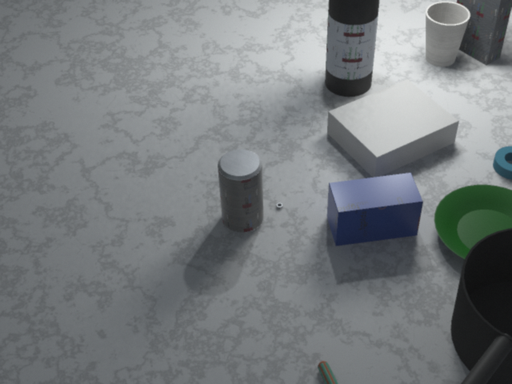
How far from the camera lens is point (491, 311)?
111.0 cm

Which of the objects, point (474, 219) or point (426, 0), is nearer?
point (474, 219)

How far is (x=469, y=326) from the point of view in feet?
3.297

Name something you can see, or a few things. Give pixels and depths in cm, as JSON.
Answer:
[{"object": "cup", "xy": [444, 35], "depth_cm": 146.6}, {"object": "can", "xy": [241, 190], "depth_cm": 116.3}]

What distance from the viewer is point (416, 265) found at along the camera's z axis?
1.178 meters

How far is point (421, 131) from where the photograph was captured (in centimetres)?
131.8

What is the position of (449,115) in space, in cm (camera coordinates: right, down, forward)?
(32.8, -13.0, 134.5)

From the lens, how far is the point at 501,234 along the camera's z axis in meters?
1.070

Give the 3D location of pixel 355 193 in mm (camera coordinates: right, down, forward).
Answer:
(149, 2, 1182)

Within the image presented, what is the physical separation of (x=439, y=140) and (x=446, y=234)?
0.684 ft

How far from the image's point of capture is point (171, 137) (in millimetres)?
1399

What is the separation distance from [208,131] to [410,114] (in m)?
0.354

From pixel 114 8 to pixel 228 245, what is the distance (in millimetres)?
732

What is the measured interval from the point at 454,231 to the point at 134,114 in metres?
0.609

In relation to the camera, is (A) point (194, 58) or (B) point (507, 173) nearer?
(B) point (507, 173)

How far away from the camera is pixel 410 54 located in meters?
1.559

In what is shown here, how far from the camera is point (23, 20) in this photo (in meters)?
1.679
